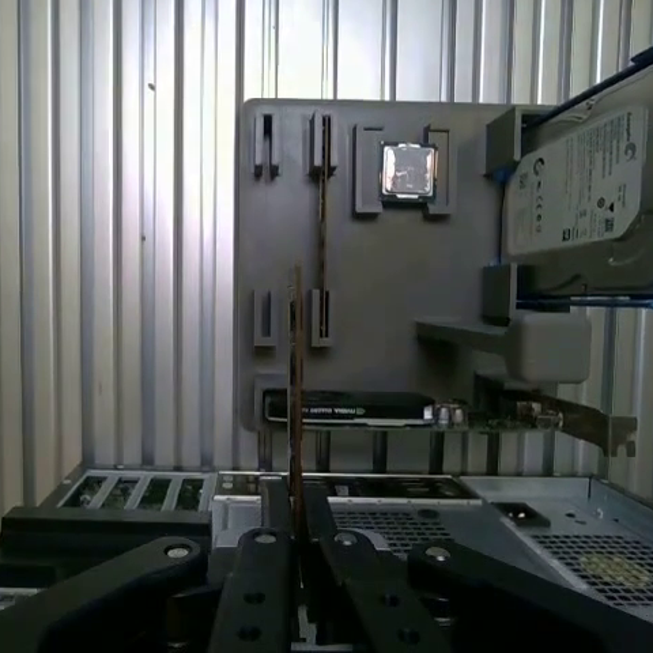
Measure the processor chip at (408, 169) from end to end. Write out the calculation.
True size ≈ 3.6 cm
Edges: (408, 143), (408, 202)
Apparent size = 202 - 143 = 59 px
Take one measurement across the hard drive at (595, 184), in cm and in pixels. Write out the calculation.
True size ≈ 9.8 cm
Edges: (595, 95), (595, 294)
Apparent size = 294 - 95 = 199 px
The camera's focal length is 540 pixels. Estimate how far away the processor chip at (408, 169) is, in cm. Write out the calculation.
Distance from the camera = focal length × true size / apparent size = 540 × 3.6 / 59 = 32.9 cm
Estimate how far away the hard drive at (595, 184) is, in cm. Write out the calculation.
Distance from the camera = focal length × true size / apparent size = 540 × 9.8 / 199 = 26.6 cm
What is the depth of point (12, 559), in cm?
21.0
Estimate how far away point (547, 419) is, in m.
0.284
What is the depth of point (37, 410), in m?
0.356
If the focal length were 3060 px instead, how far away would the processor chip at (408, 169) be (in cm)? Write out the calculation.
Distance from the camera = focal length × true size / apparent size = 3060 × 3.6 / 59 = 186.7 cm
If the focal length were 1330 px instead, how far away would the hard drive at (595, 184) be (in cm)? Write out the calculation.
Distance from the camera = focal length × true size / apparent size = 1330 × 9.8 / 199 = 65.5 cm
